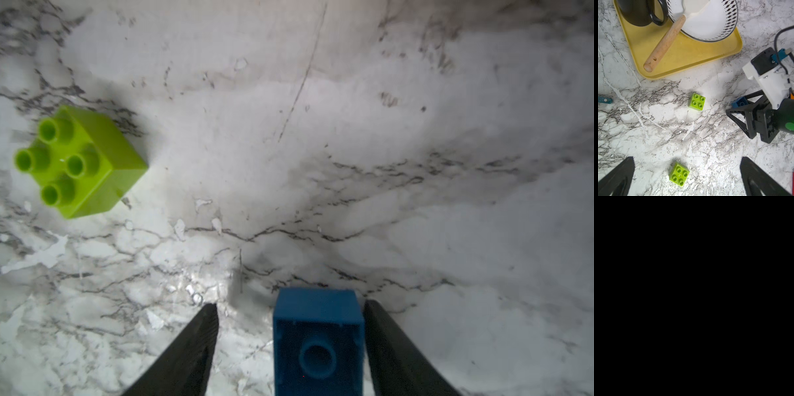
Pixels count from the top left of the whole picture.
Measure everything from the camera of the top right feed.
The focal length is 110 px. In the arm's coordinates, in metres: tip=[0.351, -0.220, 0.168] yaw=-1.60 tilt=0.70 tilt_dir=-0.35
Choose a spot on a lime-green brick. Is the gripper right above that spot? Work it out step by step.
Lime-green brick: pixel (679, 174)
Spot straight below the gripper: (667, 137)
Gap right in the picture ≈ 0.024 m
Gap up in the picture ≈ -0.064 m
Picture right, in the arm's axes = (cos(yaw), sin(yaw)) = (cos(-1.60), sin(-1.60)) = (-0.029, -1.000)
Picture up, in the arm's axes = (-sin(yaw), cos(yaw)) = (1.000, -0.029)
Move = gap right × picture right + gap up × picture up = 0.024 × (-0.029, -1.000) + (-0.064) × (1.000, -0.029) = (-0.065, -0.022) m
New position = tip + move = (0.351, -0.220) + (-0.065, -0.022) = (0.286, -0.242) m
Distance to move = √((-0.065)² + (-0.022)²) = 0.069 m
Lined up (within 0.02 m)? 0.069 ≥ 0.02, so no
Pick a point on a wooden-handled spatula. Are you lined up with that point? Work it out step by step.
Wooden-handled spatula: pixel (664, 44)
Spot straight below the gripper: (667, 137)
Gap right in the picture ≈ -0.019 m
Gap up in the picture ≈ 0.143 m
Picture right, in the arm's axes = (cos(yaw), sin(yaw)) = (cos(-1.60), sin(-1.60)) = (-0.029, -1.000)
Picture up, in the arm's axes = (-sin(yaw), cos(yaw)) = (1.000, -0.029)
Move = gap right × picture right + gap up × picture up = -0.019 × (-0.029, -1.000) + 0.143 × (1.000, -0.029) = (0.144, 0.015) m
New position = tip + move = (0.351, -0.220) + (0.144, 0.015) = (0.495, -0.205) m
Distance to move = √(0.144² + 0.015²) = 0.145 m
Lined up (within 0.02 m)? 0.145 ≥ 0.02, so no
